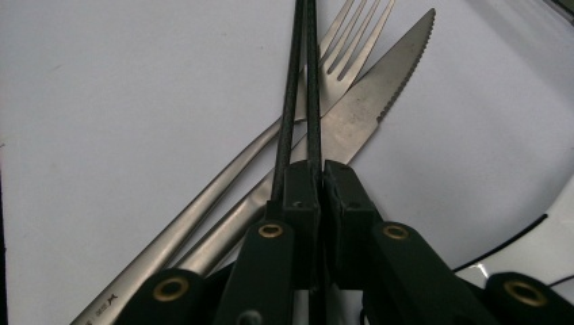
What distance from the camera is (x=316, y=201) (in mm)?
76

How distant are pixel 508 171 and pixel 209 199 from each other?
114 millimetres

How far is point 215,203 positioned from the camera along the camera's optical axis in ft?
0.38

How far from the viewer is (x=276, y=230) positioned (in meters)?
0.07

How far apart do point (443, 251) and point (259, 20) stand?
0.439ft

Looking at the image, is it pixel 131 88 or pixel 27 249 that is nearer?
pixel 27 249

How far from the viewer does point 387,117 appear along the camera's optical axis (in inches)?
4.86

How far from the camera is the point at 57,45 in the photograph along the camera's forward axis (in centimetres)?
15.9

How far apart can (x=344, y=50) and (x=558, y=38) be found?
0.09 metres

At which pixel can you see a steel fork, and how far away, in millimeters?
(339, 48), 138 millimeters

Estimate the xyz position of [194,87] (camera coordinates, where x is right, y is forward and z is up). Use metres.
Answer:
(-0.044, 0.139, 0.036)

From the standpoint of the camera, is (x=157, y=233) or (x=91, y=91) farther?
(x=91, y=91)

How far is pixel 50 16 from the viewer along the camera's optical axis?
16.8 centimetres

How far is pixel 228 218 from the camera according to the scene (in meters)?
0.11

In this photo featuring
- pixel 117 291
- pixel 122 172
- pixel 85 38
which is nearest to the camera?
pixel 117 291

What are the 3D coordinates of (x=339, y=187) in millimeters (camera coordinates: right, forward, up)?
(14, 80, -7)

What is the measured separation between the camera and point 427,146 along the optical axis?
117mm

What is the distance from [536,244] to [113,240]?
146 mm

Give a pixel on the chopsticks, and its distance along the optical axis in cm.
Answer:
(312, 83), 12.7 cm

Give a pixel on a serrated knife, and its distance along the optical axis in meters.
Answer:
(372, 102), 0.124 meters
